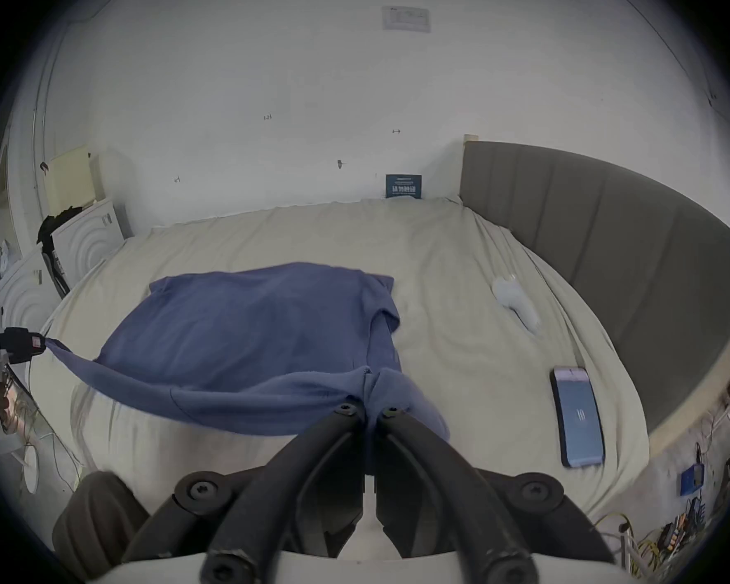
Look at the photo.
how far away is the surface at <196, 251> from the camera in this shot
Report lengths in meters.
0.661 m
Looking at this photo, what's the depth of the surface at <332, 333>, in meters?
0.350 m
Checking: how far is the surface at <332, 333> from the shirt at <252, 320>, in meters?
0.148 m
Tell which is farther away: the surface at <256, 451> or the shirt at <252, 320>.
The shirt at <252, 320>
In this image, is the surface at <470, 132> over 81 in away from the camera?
No
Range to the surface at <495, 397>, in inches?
10.0 in
